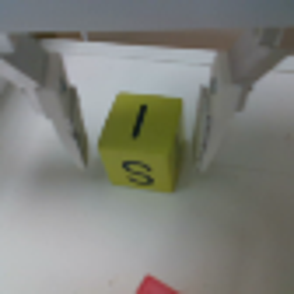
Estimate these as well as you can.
Along the viewing direction, how far away is the yellow block near (141, 141)?
a) 166 millimetres
b) 104 millimetres
c) 265 millimetres
a) 166 millimetres
The small red block near (152, 285) is how far from the camera?
a) 229 millimetres
b) 130 millimetres
b) 130 millimetres
Tell me the width of the yellow block near (141, 141) in the real world.
a) 37 millimetres
b) 26 millimetres
c) 18 millimetres
a) 37 millimetres
